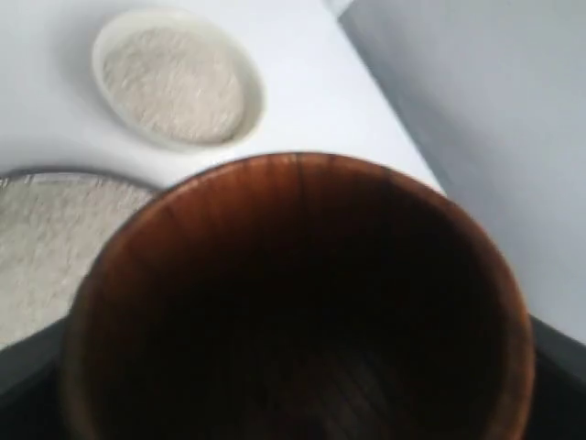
Measure how much further back the surface at (200, 236) is relative to the surface at (76, 319). Answer in centimetres. Return JSON.
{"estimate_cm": 2.4}
Please identify which of the surface at (483, 351) and the wooden cup near (302, 210) is nearest the camera. Return JSON.
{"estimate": "surface at (483, 351)"}
does the surface at (521, 260) sit further than 24 centimeters away from the lens
Return JSON.
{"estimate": true}
Please compare the surface at (115, 363) and the surface at (490, 49) and say which is nearer to the camera. Return JSON.
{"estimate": "surface at (115, 363)"}
From the camera, how far is the surface at (281, 237)? Answer in centimetres. Return JSON.
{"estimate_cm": 10.5}
What's the length of the vector from the surface at (490, 49) to the wooden cup near (302, 210)? Answer in centimetres. Return JSON.
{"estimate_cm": 42.7}
If I drew a straight line from the surface at (521, 260) to the surface at (281, 237), how long would it be? Answer in centimetres. Return JSON.
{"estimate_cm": 46.8}
How much distance lies between the surface at (200, 236) and the surface at (76, 319), point to point? Answer in centimetres. Return JSON.
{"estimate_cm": 3.0}
